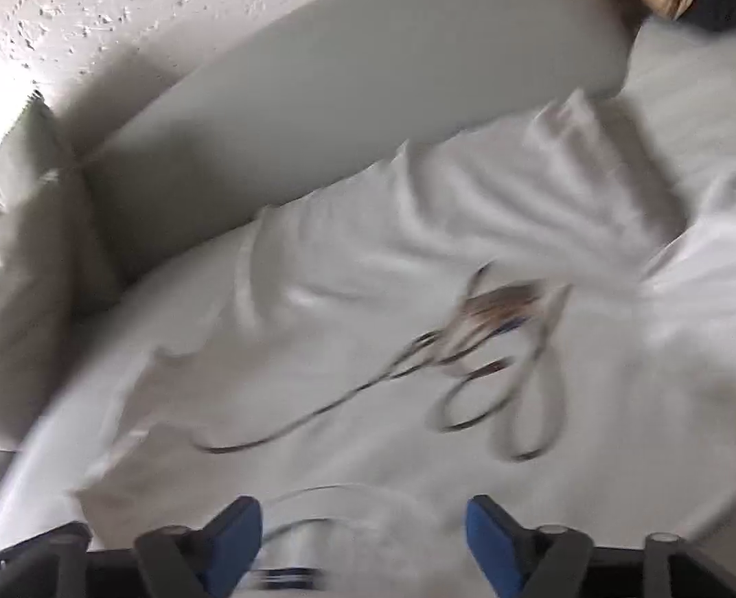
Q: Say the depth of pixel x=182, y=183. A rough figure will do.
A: 78cm
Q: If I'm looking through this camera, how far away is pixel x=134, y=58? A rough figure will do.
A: 80cm
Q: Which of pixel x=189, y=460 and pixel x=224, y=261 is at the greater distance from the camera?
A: pixel x=224, y=261
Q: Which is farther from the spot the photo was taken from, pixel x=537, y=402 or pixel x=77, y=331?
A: pixel x=77, y=331
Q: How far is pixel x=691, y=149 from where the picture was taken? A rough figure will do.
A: 34cm
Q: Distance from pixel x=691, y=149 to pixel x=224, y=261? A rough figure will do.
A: 56cm
